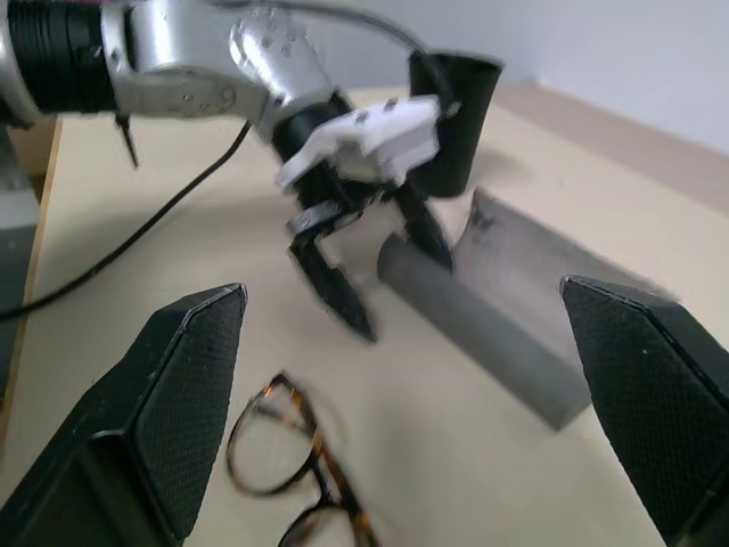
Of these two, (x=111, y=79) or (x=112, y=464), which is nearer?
(x=112, y=464)

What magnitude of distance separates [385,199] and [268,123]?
89 millimetres

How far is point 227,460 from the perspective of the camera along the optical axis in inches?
8.02

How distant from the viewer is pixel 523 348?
0.787 ft

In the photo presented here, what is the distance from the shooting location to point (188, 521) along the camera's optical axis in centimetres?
6.8

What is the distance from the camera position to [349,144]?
0.719ft

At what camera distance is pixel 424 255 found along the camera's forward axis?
28.9 centimetres

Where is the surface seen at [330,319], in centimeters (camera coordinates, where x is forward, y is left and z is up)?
(28.0, 1.8, -3.0)

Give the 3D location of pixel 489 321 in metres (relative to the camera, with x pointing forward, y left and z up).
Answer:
(0.252, -0.072, -0.028)

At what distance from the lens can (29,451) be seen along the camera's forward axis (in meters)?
0.202

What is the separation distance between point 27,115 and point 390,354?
0.233 m

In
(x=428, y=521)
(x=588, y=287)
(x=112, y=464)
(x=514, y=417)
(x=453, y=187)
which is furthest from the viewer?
(x=453, y=187)

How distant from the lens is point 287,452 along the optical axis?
0.683 feet

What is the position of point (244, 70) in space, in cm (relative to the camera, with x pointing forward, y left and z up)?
(24.2, 6.3, 10.9)

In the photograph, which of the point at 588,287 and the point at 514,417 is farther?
the point at 514,417

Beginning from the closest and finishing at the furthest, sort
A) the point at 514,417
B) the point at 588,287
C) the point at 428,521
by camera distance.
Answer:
1. the point at 588,287
2. the point at 428,521
3. the point at 514,417

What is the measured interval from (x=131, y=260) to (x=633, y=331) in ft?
1.033

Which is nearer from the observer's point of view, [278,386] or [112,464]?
[112,464]

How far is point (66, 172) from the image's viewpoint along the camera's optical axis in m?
0.412

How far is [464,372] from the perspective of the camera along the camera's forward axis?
9.94 inches

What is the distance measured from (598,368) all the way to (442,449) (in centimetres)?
14.3

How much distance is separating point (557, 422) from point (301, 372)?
13.6 cm

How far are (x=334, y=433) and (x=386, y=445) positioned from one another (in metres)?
0.026
